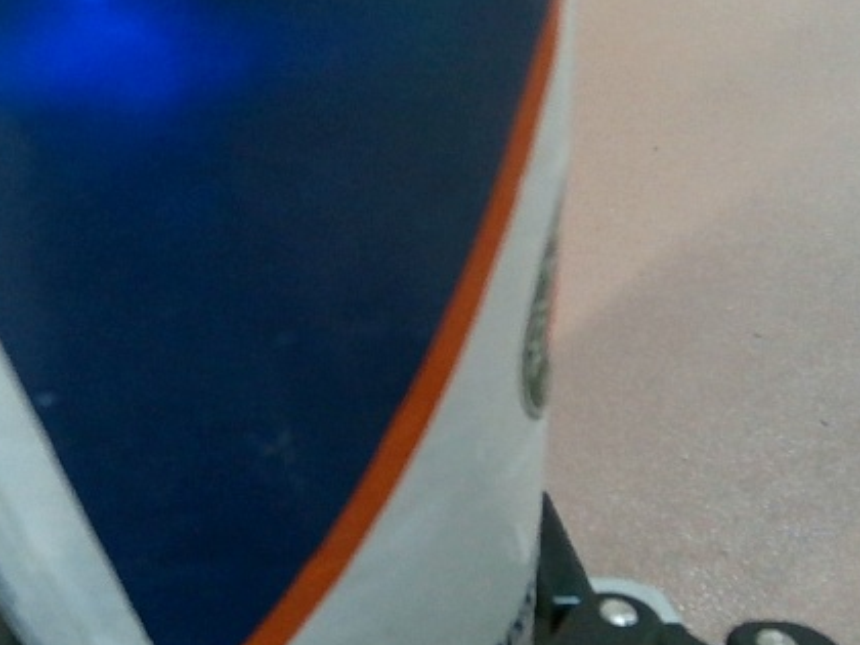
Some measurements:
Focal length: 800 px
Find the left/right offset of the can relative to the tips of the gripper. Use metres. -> 0.005 meters left
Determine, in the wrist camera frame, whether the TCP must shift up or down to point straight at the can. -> up
